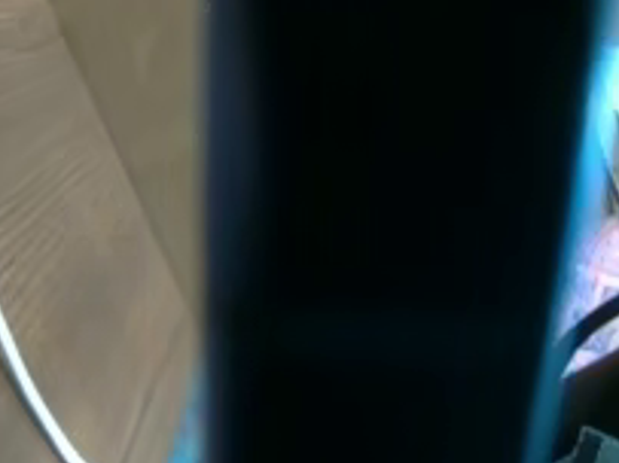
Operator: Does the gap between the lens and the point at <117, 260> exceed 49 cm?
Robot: yes
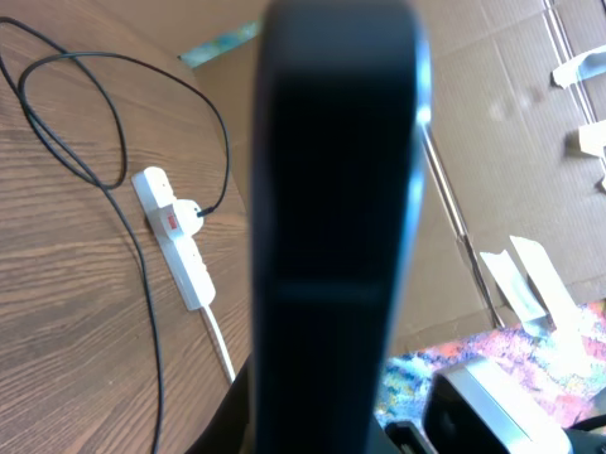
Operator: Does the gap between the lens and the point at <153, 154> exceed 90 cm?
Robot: no
